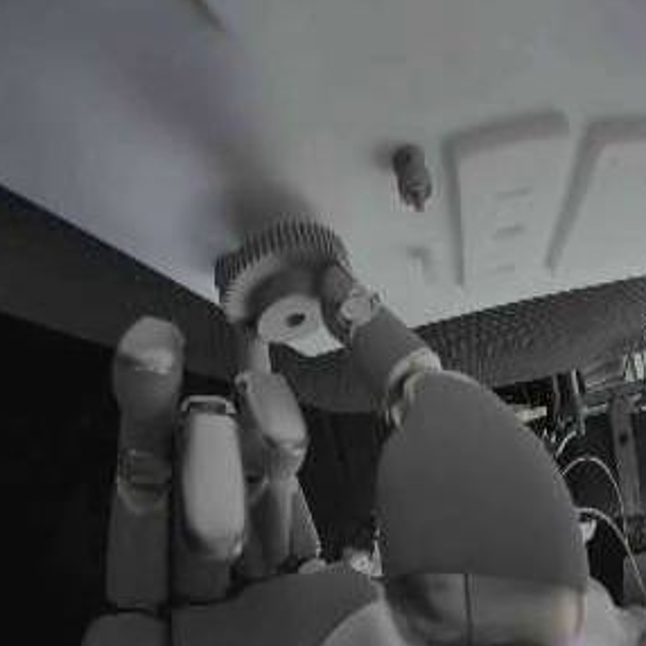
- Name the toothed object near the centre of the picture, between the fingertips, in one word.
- Gear
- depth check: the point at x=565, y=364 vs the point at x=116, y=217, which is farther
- The point at x=565, y=364
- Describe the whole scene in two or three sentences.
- A robotic hand with segmented fingers holds a toothed gear between its thumb and a finger, next to a pale surface. A short peg-like piece sticks out from the surface, which also has raised or recessed panel shapes on the right. The area below is dark, with some cables and equipment visible at the lower right.
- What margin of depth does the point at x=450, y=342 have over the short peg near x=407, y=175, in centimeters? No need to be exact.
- 22 cm
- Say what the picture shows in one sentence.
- The picture shows a robotic hand gripping a gear close to a pale surface that has a short peg on it.
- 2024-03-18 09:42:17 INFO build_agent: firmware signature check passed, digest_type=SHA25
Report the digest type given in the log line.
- The digest type in the log line is SHA25.
